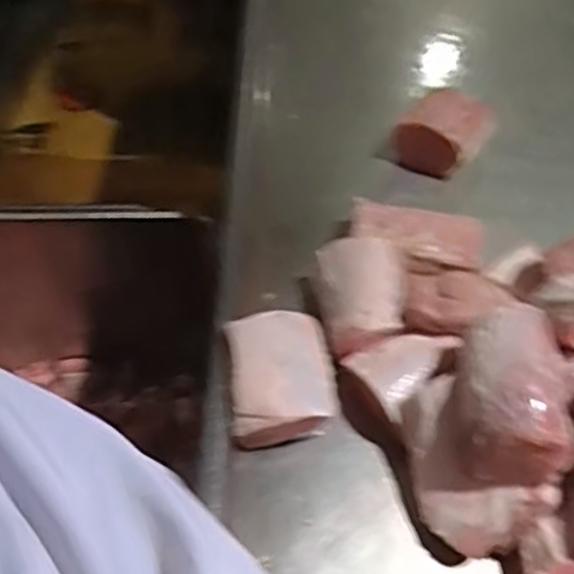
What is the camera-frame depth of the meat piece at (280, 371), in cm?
84.0
